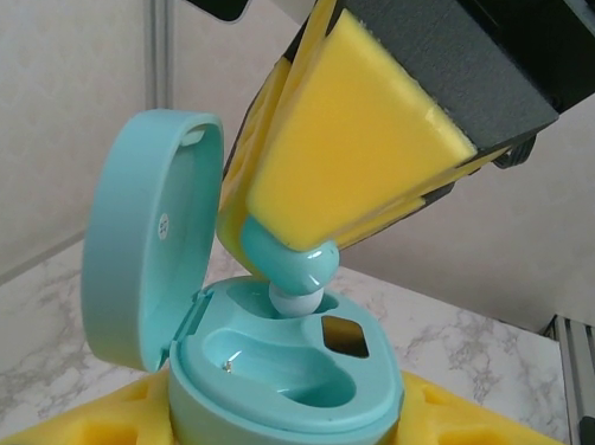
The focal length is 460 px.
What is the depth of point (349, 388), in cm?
7.2
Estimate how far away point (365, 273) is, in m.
0.814
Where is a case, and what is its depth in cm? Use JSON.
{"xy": [258, 385], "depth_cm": 6.7}
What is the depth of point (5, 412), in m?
0.445
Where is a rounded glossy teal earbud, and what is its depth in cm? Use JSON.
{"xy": [294, 268], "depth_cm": 8.8}
